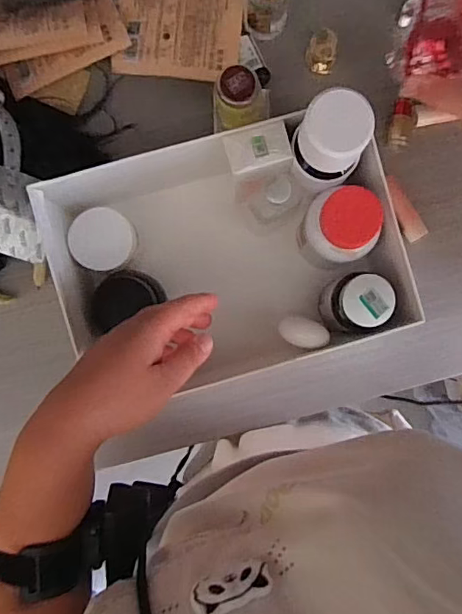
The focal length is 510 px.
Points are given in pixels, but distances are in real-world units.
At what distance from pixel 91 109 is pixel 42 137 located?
63 millimetres

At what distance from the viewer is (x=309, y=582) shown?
248mm

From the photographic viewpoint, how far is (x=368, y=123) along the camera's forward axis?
1.215ft

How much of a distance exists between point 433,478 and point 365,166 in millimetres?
270

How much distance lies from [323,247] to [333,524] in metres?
0.251

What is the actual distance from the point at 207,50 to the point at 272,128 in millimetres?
150

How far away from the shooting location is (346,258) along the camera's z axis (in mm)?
444

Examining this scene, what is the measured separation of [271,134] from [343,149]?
75 millimetres

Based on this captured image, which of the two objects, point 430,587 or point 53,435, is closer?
point 430,587

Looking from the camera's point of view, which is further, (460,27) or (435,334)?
(435,334)

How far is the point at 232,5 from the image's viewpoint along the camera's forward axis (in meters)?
0.509

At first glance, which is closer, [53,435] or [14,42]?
[53,435]

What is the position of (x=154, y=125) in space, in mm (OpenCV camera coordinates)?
(-80, -193, 549)

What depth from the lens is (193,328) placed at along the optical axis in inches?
17.10

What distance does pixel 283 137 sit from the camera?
42.6 cm

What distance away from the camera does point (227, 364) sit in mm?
520

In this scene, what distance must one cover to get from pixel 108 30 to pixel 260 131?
200 mm

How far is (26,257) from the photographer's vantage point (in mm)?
505

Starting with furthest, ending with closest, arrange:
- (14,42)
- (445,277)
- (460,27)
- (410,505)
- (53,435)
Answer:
1. (445,277)
2. (14,42)
3. (460,27)
4. (53,435)
5. (410,505)

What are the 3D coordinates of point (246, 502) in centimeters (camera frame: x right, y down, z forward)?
(1.2, 13.9, 35.3)

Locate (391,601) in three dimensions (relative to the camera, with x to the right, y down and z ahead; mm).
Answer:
(71, 130, 215)

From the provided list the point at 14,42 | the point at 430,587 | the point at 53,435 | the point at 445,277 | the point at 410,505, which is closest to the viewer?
the point at 430,587

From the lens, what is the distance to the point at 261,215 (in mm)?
464
